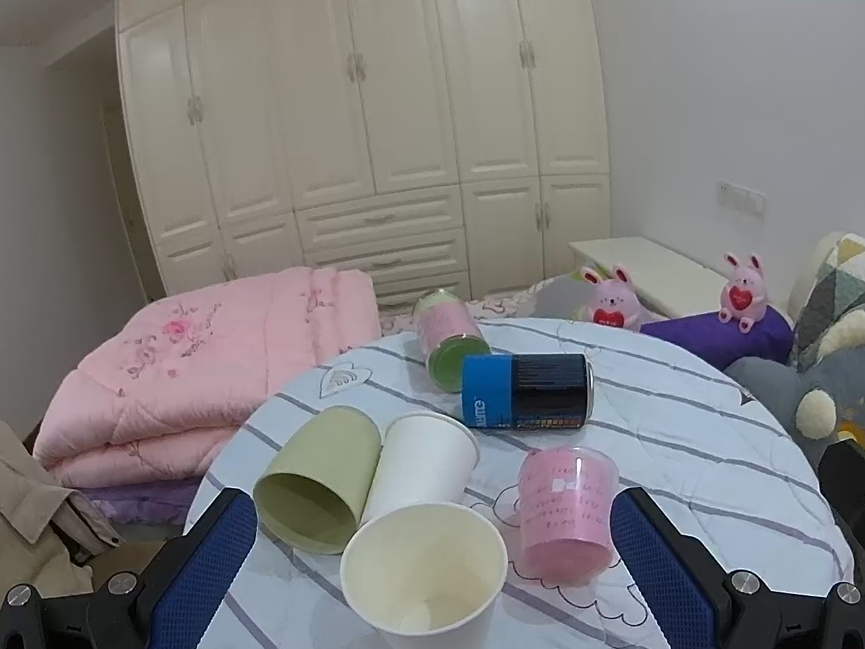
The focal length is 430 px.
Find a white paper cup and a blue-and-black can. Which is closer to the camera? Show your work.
White paper cup: at (430, 455), depth ~ 27.3 cm
Blue-and-black can: at (507, 391), depth ~ 34.6 cm
Comparison: 27.3 < 34.6
Closer to the camera: white paper cup
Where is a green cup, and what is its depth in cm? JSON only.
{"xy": [310, 495], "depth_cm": 32.1}
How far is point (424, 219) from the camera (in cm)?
193.8
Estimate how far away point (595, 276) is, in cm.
72.0
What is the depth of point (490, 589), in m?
0.178
